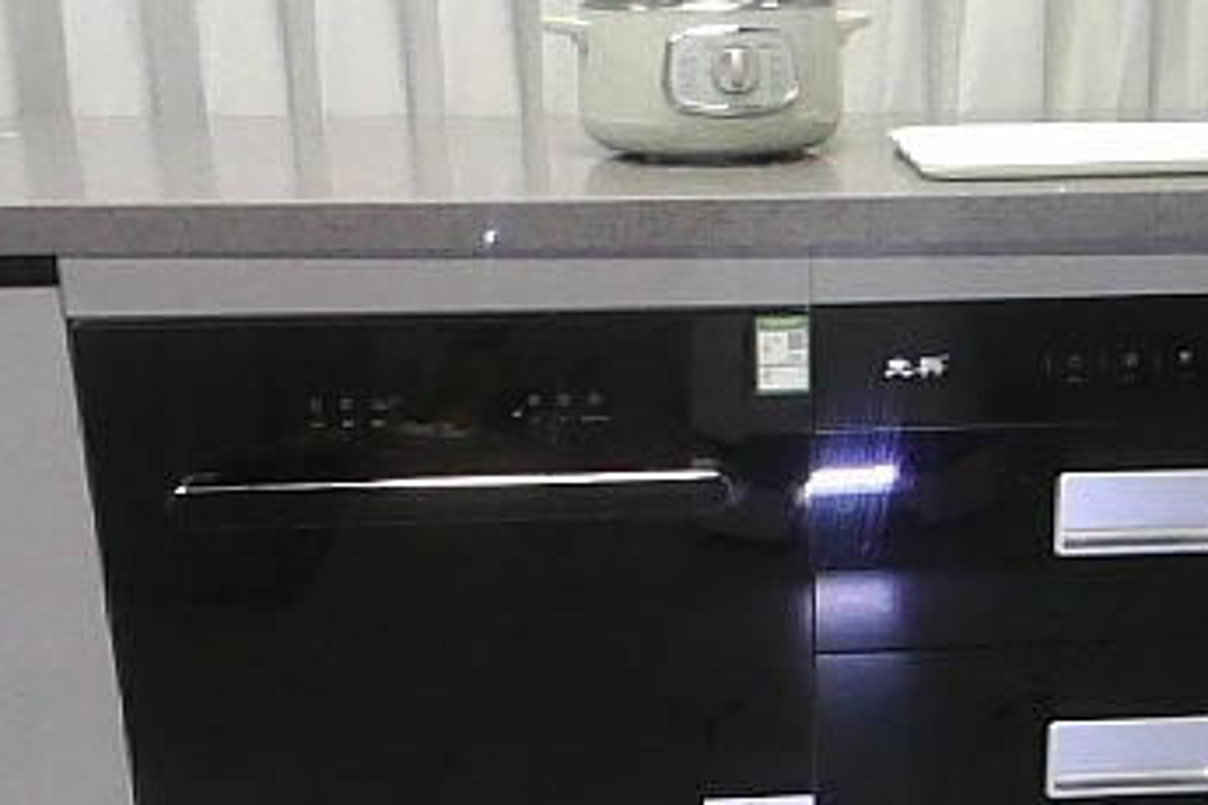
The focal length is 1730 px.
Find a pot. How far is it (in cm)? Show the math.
Location: (681, 75)
Edges: (579, 78), (838, 78)
Apparent size = 838 - 579 = 259 px
Actual size ~ 23.3 cm
Depth = focal length * actual size / apparent size = 1730 * 23.3 / 259 = 155.6 cm
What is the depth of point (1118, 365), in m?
1.459
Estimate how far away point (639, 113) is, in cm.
152.9
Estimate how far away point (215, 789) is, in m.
1.506
